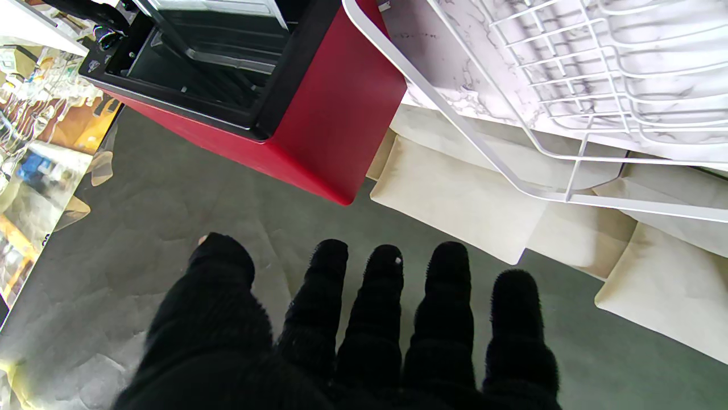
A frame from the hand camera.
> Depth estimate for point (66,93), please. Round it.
I'd estimate 1.57 meters.
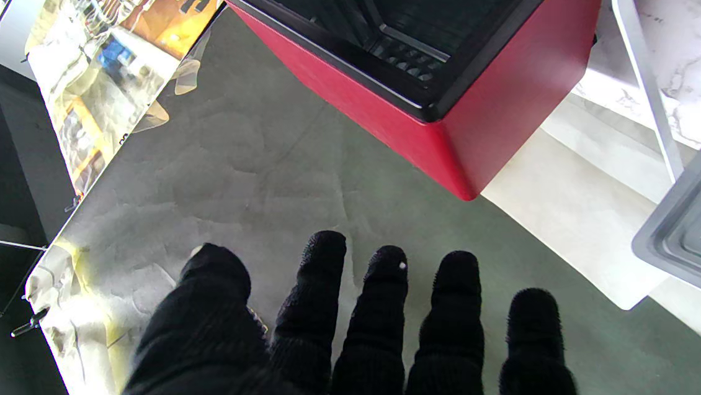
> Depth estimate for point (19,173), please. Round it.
I'd estimate 3.23 meters.
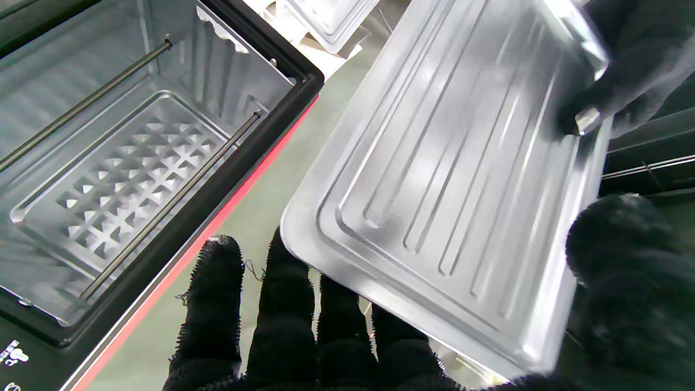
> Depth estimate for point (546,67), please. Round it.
I'd estimate 0.19 meters.
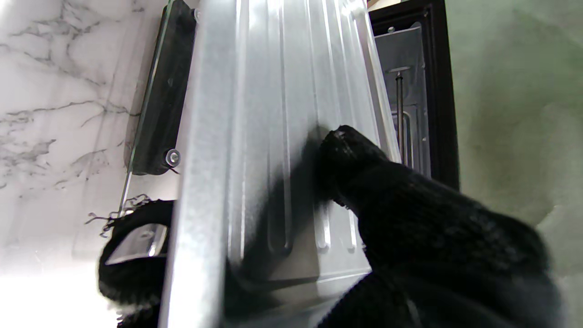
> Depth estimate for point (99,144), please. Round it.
I'd estimate 0.14 meters.
